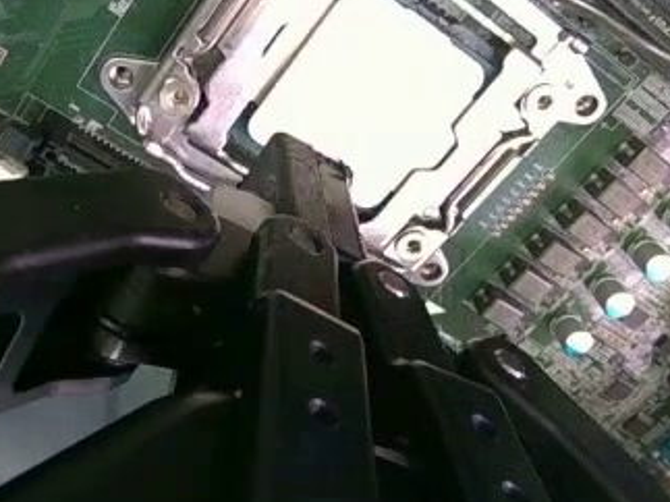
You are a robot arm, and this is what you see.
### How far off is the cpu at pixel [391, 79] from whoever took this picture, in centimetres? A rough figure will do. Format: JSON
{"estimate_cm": 19}

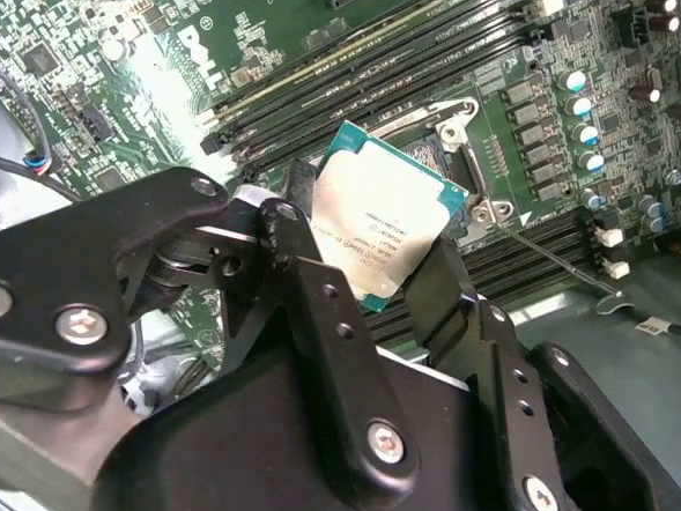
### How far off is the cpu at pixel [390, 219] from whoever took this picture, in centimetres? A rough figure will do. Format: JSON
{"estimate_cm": 14}

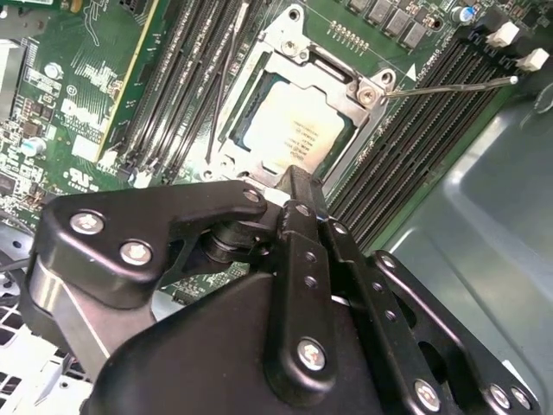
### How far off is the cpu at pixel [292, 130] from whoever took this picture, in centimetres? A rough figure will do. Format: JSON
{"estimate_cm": 18}

